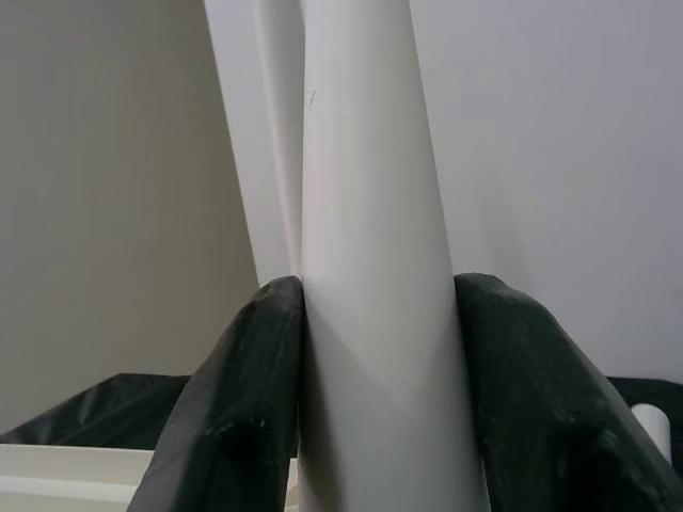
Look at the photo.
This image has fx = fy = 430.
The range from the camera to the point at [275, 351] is 67 millimeters.
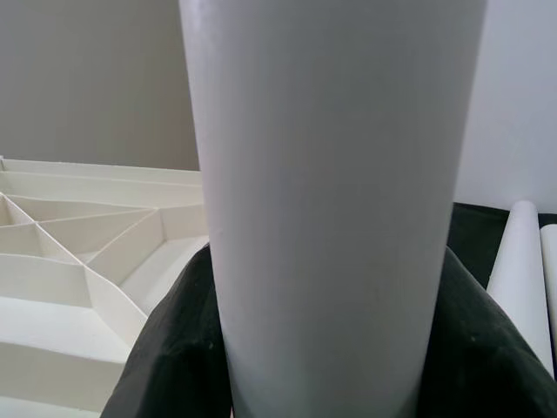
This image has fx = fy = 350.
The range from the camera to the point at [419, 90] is 48 millimeters.
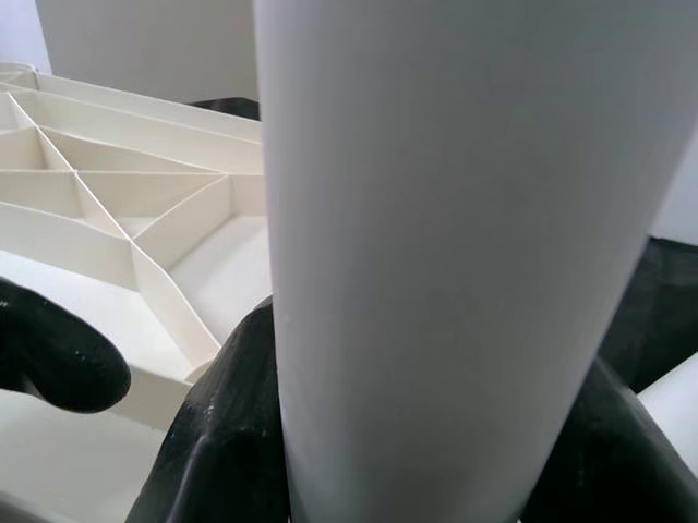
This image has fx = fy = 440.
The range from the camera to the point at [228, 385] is 60 millimeters.
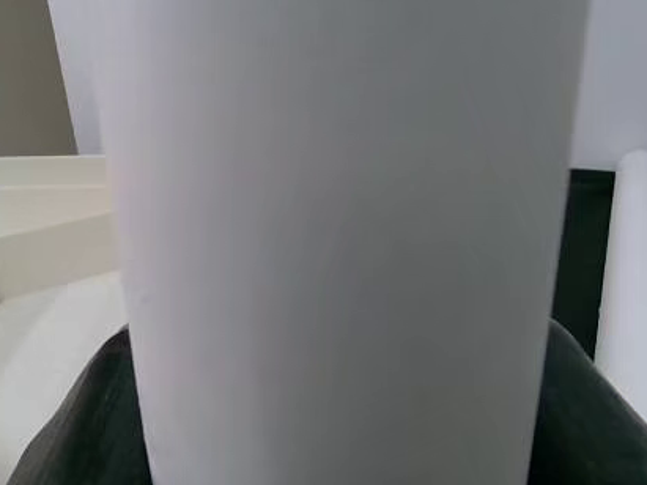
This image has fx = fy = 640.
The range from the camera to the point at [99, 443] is 60 millimeters.
